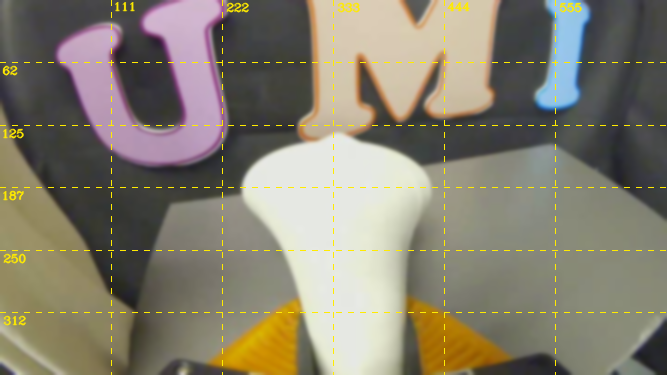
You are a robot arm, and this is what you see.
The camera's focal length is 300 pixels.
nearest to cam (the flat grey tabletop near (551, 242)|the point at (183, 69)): The flat grey tabletop near (551, 242).
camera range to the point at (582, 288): 0.185m.
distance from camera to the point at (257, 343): 0.100m.
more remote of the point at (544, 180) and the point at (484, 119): The point at (484, 119).
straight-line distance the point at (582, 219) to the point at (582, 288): 0.124m.
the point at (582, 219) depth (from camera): 0.264m.
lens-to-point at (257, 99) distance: 0.359m.
